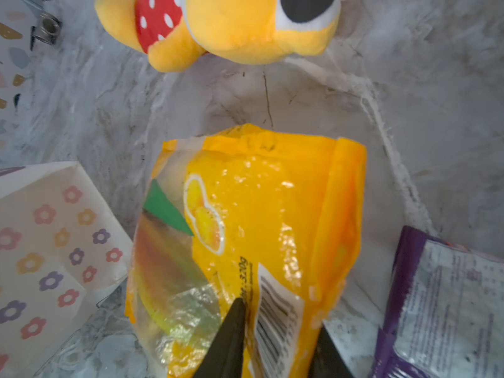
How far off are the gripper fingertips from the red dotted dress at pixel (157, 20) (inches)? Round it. around 9 in
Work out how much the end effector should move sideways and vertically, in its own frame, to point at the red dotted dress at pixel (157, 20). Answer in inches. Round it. 4 in left / 5 in up
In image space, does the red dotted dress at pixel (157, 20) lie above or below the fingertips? above
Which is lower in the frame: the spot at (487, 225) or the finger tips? the finger tips
